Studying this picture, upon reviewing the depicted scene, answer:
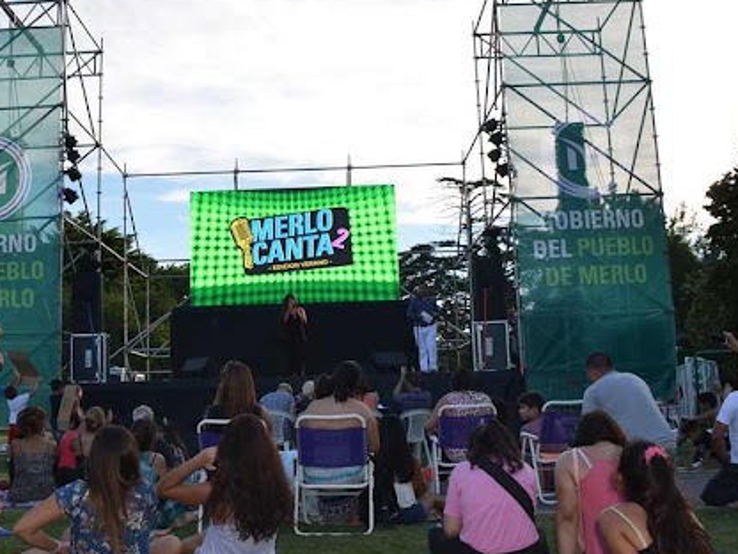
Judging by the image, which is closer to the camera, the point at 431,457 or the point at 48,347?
the point at 431,457

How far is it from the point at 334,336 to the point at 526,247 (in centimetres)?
321

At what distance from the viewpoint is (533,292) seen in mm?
16383

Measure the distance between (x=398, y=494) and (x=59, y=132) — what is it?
1109 centimetres

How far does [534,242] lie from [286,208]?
4.24 metres

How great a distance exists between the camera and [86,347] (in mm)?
16124

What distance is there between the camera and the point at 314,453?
7131mm

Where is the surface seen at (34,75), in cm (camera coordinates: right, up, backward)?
(-533, 321, -1694)

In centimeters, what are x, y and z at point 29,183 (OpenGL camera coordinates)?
(-531, 146, -1661)

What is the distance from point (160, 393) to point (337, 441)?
7083 mm

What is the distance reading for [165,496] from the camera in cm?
512

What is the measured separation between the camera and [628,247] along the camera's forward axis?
16621 millimetres

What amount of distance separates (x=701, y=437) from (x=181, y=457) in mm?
6245

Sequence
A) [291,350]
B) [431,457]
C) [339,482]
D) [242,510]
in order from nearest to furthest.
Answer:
[242,510] < [339,482] < [431,457] < [291,350]

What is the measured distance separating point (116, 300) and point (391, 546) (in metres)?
43.3

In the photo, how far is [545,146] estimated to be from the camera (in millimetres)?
16740

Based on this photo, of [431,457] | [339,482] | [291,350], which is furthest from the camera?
[291,350]

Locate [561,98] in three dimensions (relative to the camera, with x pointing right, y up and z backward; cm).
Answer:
(295, 275, -1698)

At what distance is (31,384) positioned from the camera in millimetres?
15754

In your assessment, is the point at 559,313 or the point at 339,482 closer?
the point at 339,482

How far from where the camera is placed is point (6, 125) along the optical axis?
16872 millimetres

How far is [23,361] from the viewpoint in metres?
15.9

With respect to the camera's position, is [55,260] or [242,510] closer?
[242,510]
